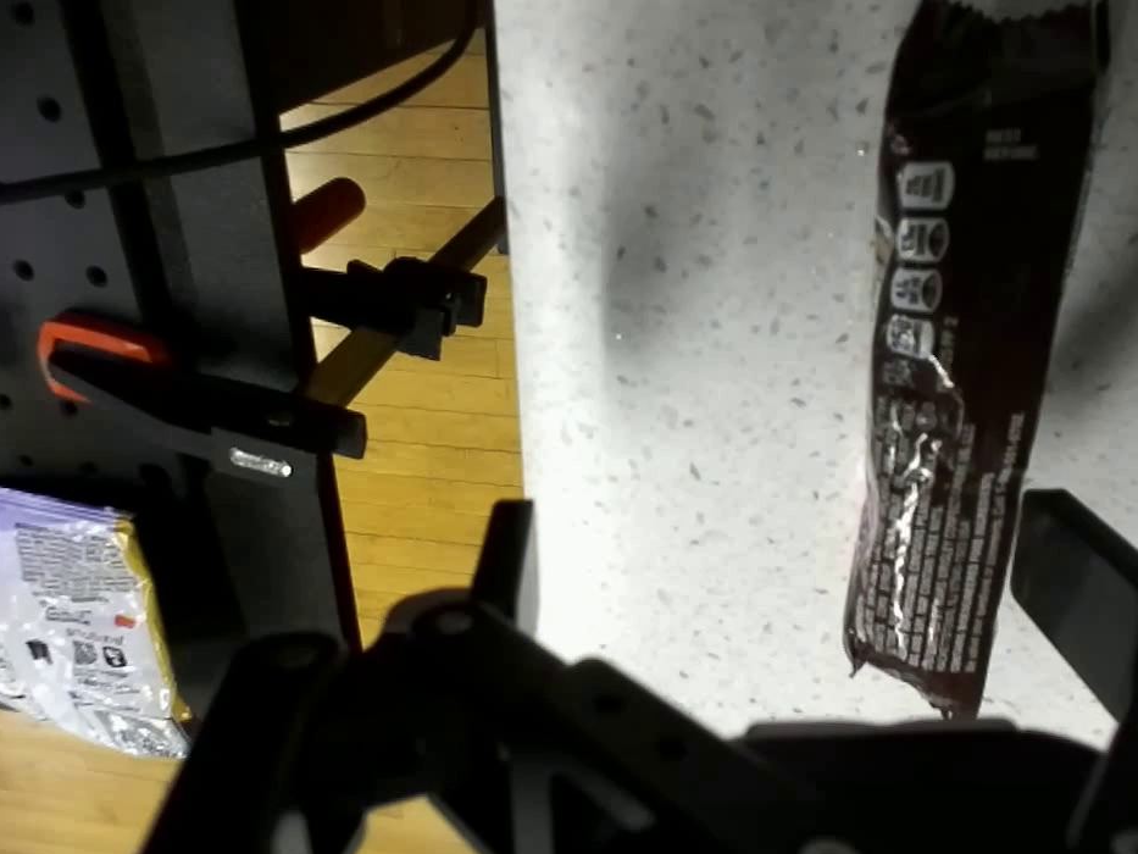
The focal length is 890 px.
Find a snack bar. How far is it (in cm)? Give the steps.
Pixel: (949, 426)
Edge pixels: (873, 334), (1050, 363)
Span in the image = √((1050 - 873)² + (363 - 334)²) = 179 px
Actual span ≈ 2.9 cm
Distance = focal length × actual span / span in the image = 890 × 2.9 / 179 = 14.4 cm
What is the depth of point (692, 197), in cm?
17.0
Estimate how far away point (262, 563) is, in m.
0.35
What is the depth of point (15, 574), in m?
0.32
